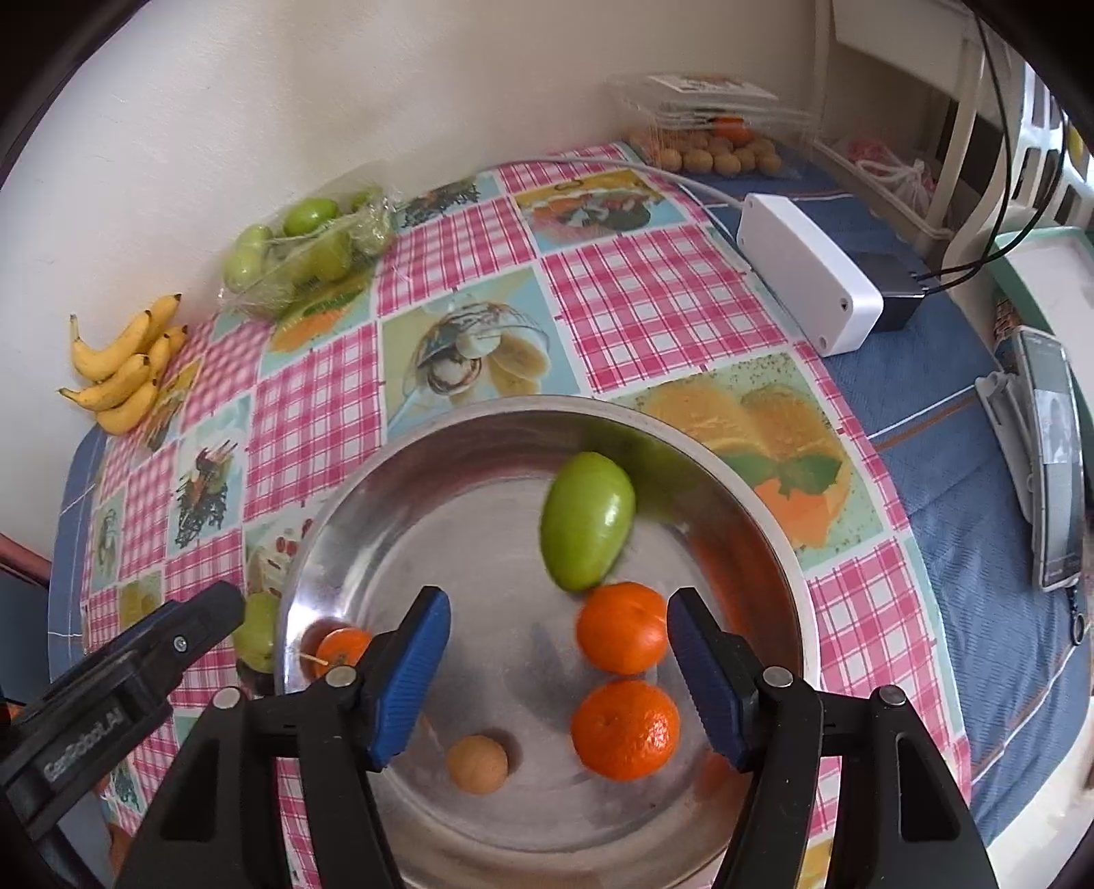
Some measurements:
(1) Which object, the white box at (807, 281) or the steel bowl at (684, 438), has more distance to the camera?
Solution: the white box
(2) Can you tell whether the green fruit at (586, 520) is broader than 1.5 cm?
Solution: yes
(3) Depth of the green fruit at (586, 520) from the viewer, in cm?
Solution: approximately 15.9 cm
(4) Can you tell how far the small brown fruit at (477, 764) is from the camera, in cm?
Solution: approximately 14.0 cm
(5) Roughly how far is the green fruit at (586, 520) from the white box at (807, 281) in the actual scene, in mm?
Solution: approximately 192 mm
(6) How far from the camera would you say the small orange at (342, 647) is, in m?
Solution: approximately 0.161 m
